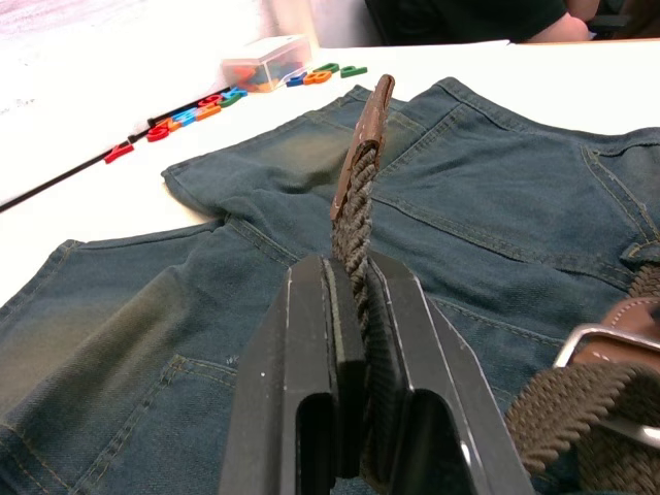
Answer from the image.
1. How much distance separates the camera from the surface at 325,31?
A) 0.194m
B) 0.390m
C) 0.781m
C
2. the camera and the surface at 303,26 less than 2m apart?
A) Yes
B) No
A
